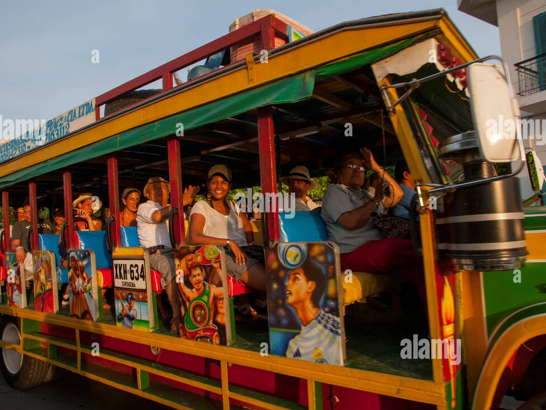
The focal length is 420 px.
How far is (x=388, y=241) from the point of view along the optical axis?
288 centimetres

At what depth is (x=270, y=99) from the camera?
2575 mm

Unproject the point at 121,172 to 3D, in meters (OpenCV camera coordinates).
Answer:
(-1.89, -0.40, 5.27)

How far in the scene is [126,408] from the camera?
14.4 ft

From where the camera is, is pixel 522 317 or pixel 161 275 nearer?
pixel 522 317

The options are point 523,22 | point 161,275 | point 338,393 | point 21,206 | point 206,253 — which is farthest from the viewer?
point 523,22

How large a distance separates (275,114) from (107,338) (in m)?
2.53

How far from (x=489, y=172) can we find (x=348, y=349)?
1316 millimetres

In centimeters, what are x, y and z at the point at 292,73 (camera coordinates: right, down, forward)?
(11, -77, 254)

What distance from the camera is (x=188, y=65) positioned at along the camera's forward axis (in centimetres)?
325

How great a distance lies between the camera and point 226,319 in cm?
276

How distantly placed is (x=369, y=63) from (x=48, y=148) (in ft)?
12.4

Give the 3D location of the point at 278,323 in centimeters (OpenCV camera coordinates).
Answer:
(3, 71, 248)

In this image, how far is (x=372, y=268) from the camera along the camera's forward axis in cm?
291

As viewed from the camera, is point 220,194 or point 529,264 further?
point 220,194

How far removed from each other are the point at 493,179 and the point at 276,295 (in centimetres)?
130

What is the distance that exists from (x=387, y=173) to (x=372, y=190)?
859 millimetres

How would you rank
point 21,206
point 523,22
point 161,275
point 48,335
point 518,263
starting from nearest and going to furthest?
point 518,263 → point 161,275 → point 48,335 → point 21,206 → point 523,22

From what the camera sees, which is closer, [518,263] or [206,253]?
[518,263]

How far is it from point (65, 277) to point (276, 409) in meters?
3.73

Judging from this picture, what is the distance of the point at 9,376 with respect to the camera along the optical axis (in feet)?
17.0

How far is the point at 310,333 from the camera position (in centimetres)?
234

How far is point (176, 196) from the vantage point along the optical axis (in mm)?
3296
